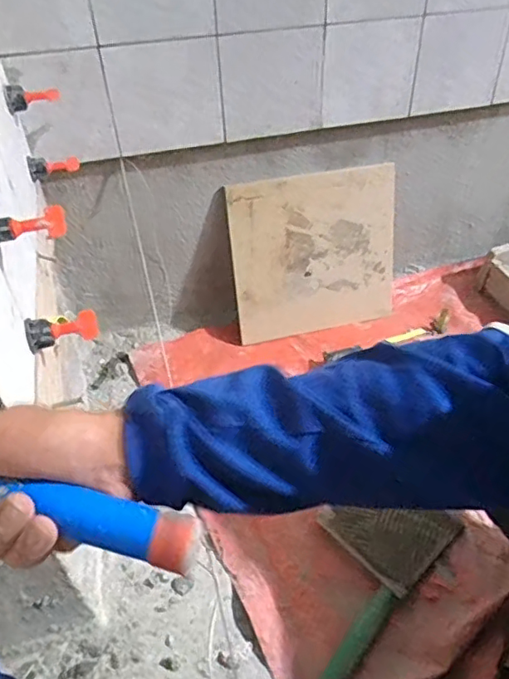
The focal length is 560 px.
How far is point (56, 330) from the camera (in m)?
0.493
